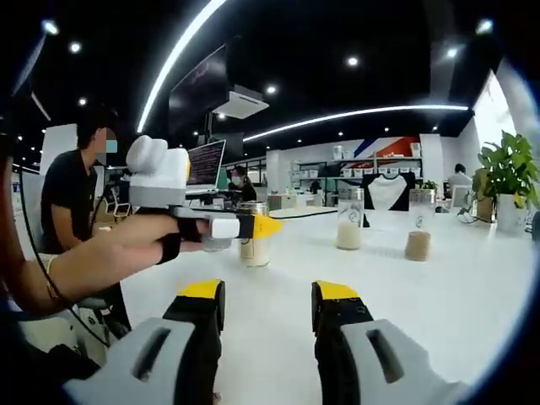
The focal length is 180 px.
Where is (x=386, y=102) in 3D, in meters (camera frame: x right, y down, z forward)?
(2.658, -2.232, 2.845)

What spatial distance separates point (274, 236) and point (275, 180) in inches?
205.53

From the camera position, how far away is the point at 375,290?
0.166 metres

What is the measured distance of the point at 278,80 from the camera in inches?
107.68

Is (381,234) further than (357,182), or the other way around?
(357,182)

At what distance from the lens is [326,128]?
4932mm

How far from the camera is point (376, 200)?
3.531 ft

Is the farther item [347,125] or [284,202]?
[347,125]

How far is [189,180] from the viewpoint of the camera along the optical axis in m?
0.893

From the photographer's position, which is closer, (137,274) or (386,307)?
(386,307)

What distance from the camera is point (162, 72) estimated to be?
166.4 cm

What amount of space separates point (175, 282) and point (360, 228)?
13.19 inches

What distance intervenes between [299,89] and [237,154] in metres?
2.200

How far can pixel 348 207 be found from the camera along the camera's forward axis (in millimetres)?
317

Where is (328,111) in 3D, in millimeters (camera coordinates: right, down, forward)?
(1516, -2257, 3840)

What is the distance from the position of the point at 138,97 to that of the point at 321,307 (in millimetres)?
4222

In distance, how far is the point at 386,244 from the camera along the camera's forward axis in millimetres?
327
